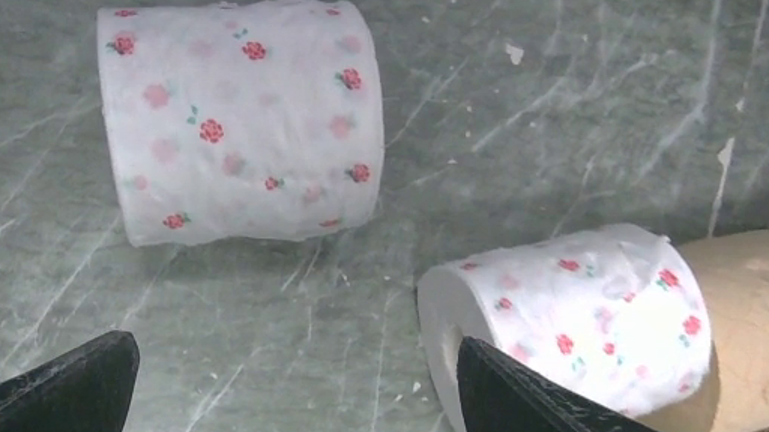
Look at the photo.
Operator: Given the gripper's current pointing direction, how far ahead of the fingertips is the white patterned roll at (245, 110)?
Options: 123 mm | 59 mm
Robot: 123 mm
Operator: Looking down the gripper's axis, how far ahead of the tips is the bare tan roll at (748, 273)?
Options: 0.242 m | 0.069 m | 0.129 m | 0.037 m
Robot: 0.129 m
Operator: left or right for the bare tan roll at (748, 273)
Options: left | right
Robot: right
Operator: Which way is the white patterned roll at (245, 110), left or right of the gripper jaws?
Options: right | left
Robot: left
